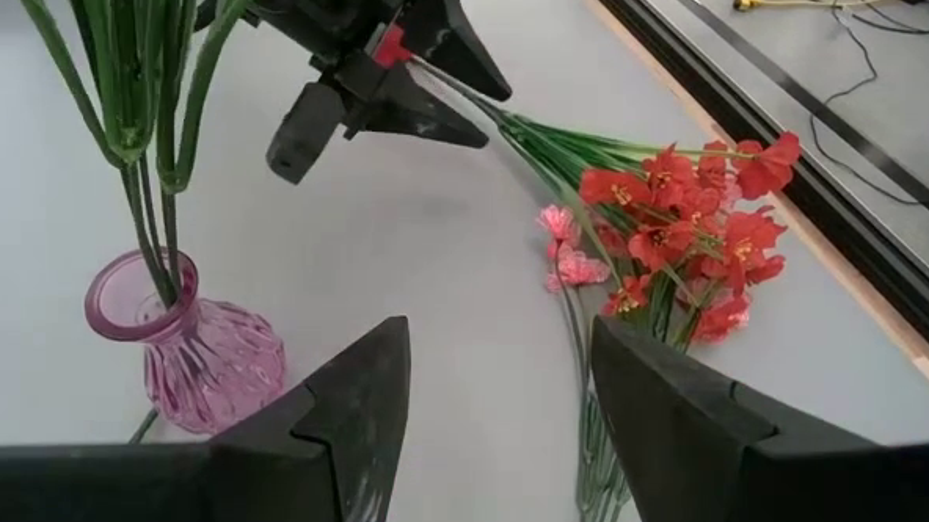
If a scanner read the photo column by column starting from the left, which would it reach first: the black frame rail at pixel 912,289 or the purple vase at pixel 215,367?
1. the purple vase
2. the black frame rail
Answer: 1
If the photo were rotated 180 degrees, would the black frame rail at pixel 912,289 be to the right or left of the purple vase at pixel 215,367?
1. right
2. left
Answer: 2
